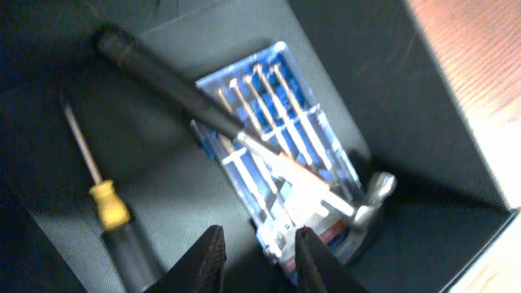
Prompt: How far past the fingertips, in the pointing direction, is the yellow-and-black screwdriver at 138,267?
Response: about 0.9 in

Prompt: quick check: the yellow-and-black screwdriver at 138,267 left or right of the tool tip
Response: left

